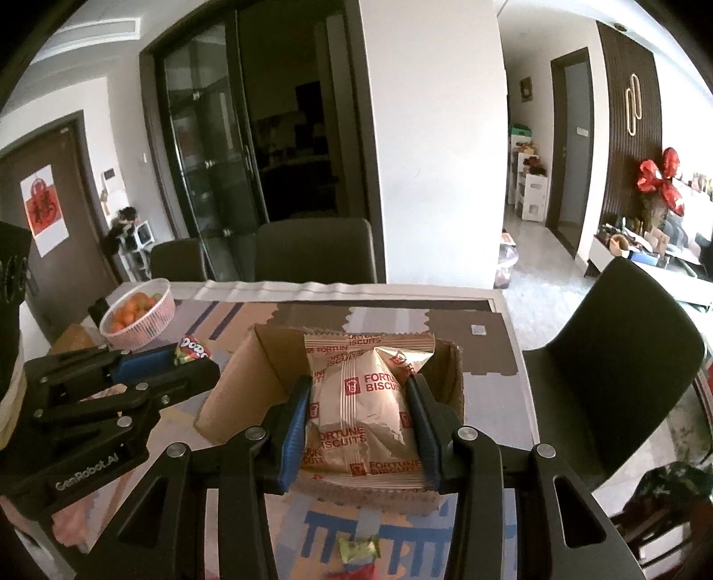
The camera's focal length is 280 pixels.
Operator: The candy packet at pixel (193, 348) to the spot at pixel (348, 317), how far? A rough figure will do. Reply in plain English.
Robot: Best guess: 42 centimeters.
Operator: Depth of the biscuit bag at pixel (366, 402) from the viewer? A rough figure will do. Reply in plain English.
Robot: Close to 10 centimeters.
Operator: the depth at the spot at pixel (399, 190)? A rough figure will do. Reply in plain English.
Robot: About 119 centimeters from the camera.
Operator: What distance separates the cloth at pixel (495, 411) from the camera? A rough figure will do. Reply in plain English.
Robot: It's roughly 34 centimeters from the lens.
